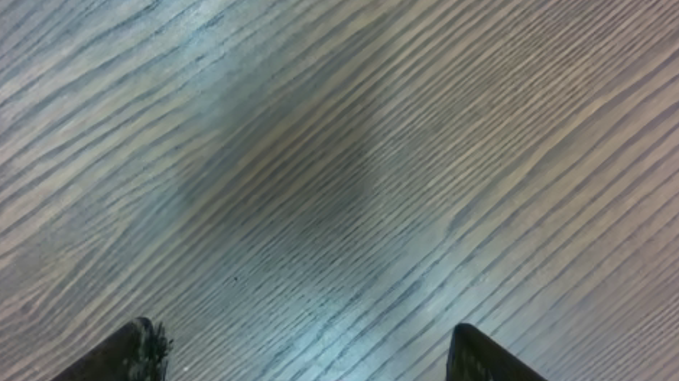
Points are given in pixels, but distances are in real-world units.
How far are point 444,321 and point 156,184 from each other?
0.152 meters

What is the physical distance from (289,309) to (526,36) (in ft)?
0.540

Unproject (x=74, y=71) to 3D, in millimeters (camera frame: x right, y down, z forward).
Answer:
(-105, -47, 177)

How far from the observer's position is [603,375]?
0.266 meters

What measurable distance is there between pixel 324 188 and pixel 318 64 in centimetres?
5.4

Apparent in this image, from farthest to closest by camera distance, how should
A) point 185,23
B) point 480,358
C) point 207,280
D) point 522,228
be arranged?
point 522,228
point 207,280
point 185,23
point 480,358

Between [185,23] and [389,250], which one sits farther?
[389,250]

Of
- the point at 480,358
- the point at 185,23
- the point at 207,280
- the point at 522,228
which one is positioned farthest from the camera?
the point at 522,228

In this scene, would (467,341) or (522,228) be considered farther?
(522,228)

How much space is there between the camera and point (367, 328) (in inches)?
9.04

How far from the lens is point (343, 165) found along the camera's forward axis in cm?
20.8

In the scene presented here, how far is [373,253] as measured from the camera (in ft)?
0.726

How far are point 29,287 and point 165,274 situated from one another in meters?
0.056

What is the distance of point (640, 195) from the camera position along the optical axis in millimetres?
245

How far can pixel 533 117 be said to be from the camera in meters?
0.223

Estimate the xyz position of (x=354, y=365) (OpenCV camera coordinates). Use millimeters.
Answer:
(7, 86, 233)

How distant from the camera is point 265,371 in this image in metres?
0.223

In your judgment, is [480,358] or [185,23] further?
[185,23]

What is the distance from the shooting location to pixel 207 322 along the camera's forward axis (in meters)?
0.212

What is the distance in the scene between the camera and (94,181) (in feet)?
0.616

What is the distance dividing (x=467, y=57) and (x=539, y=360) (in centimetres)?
16.3

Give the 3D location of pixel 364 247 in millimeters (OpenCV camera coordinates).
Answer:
(11, 26, 220)

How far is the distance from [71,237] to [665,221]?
0.288 m
